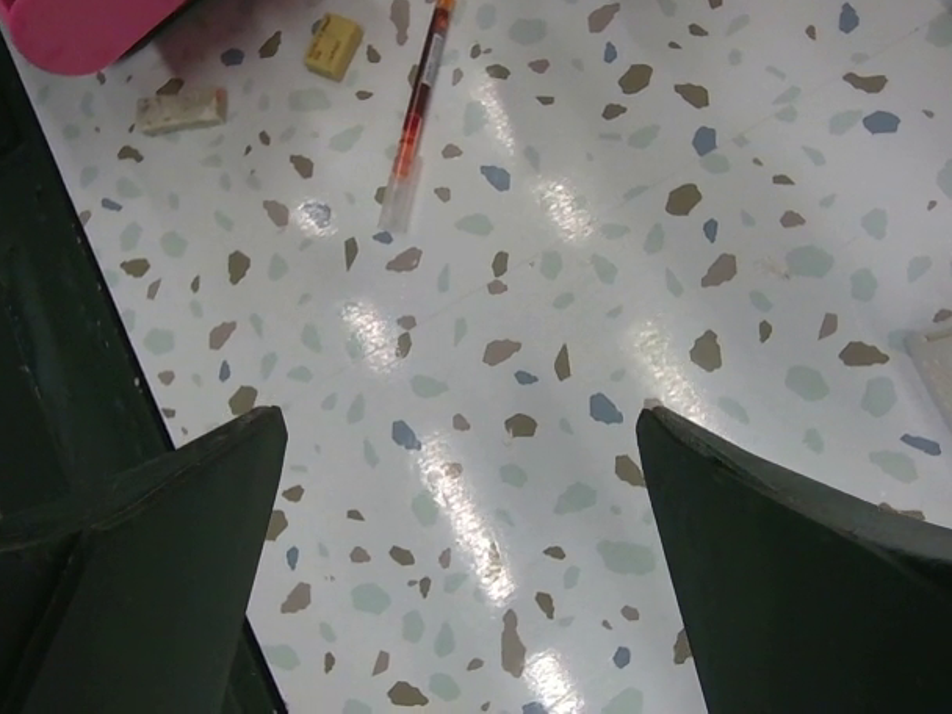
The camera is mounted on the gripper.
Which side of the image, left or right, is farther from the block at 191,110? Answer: right
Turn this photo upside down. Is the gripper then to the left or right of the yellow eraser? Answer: left
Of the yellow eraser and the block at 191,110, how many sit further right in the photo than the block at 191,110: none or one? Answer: one
